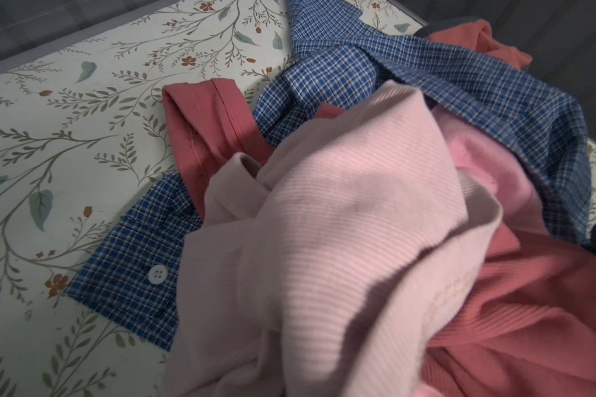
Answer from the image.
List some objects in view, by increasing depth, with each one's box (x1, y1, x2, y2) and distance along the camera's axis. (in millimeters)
1. coral red garment: [162, 78, 273, 219]; 195 mm
2. coral red garment: [426, 19, 532, 69]; 318 mm

